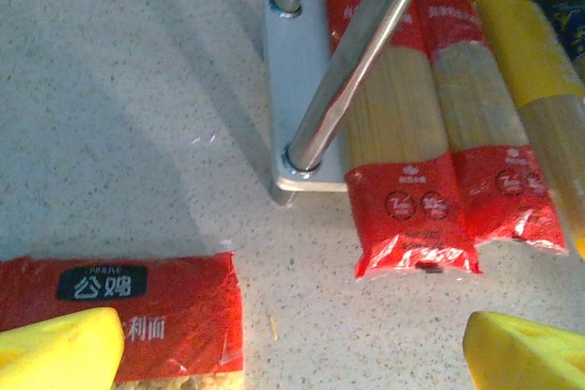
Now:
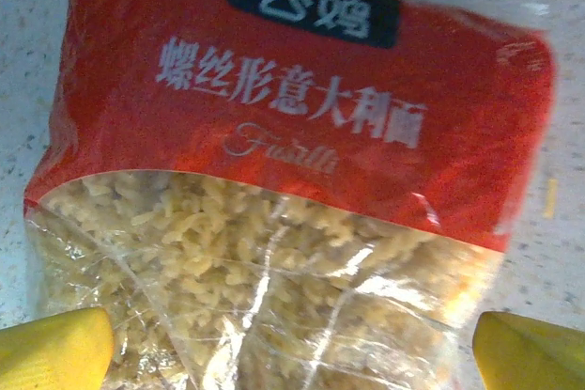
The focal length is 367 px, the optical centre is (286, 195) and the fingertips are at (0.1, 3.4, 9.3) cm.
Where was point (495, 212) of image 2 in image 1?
[218, 353]
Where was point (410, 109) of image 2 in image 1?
[158, 320]
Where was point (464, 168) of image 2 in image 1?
[193, 338]
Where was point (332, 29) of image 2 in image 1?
[113, 295]
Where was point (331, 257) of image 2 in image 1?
out of view
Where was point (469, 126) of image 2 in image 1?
[190, 317]
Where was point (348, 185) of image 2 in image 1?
[134, 368]
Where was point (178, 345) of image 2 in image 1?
out of view
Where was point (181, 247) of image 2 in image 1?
out of view
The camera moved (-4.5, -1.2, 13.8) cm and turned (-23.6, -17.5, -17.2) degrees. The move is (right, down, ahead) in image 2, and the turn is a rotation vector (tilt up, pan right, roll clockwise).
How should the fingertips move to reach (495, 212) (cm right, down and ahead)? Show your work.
Match in image 1: (218, 353)
Lens distortion: small
Without the rotation = (218, 353) rotated by (23.6, 17.5, 17.2) degrees = (314, 185)
Parallax in x = 314 - 495 = -181 px
Pixels from centre = 314 - 286 = 28 px
Depth = (focal length * move right - pixels from centre * move ahead) / parallax = (367 * (-4.5) - 28 * 13.8) / (-181) = (-1651.5 - 386.4) / (-181) = -2037.9 / (-181) = 11.3 cm
Right of the camera = (x - centre x) * depth / focal length = (495 - 286) * 11.3 / 367 = 6.4 cm
Down from the camera = (y - centre y) * depth / focal length = (212 - 195) * 11.3 / 367 = 0.5 cm
From the fingertips = (right, down, depth) - fingertips = (6.4, 0.5, 11.3) - (0.1, 3.4, 9.3) = (6.3, -2.9, 2.0) cm
If I closed now, would that point be between the fingertips? no
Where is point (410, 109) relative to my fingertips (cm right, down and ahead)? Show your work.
Match in image 1: (158, 320)
Lens distortion: small
Without the rotation = (158, 320) rotated by (23.6, 17.5, 17.2) degrees = (271, 140)
Parallax in x = 271 - 410 = -139 px
Pixels from centre = 271 - 286 = -15 px
Depth = (focal length * move right - pixels from centre * move ahead) / parallax = (367 * (-4.5) - (-15) * 13.8) / (-139) = (-1651.5 - (-207)) / (-139) = -1444.5 / (-139) = 10.4 cm
Right of the camera = (x - centre x) * depth / focal length = (410 - 286) * 10.4 / 367 = 3.5 cm
Down from the camera = (y - centre y) * depth / focal length = (109 - 195) * 10.4 / 367 = -2.4 cm
From the fingertips = (right, down, depth) - fingertips = (3.5, -2.4, 10.4) - (0.1, 3.4, 9.3) = (3.4, -5.8, 1.1) cm
If I closed now, would that point be between the fingertips? no
